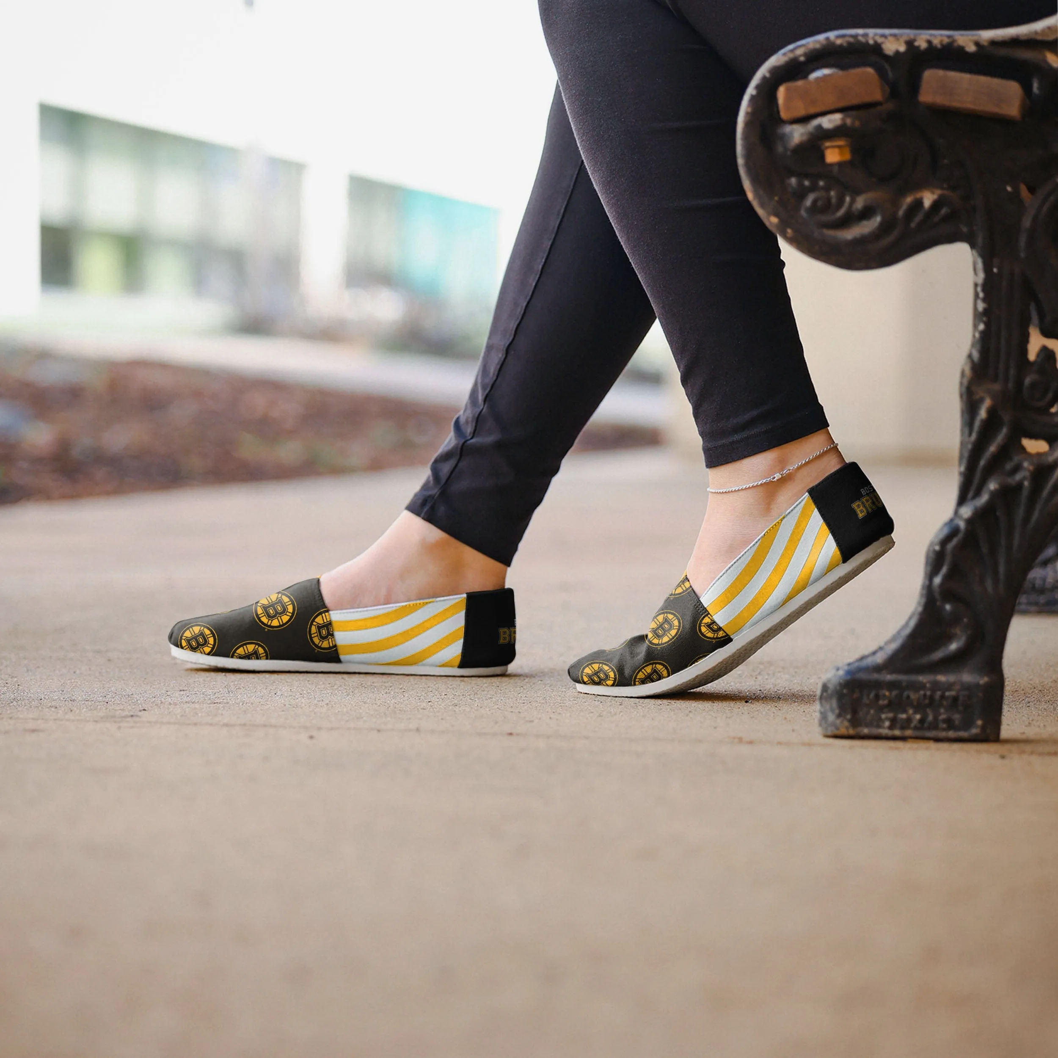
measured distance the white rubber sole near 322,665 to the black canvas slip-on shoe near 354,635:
3 cm
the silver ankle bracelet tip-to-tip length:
9 cm
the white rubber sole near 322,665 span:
25 cm
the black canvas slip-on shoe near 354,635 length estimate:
26 cm
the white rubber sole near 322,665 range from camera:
140 cm
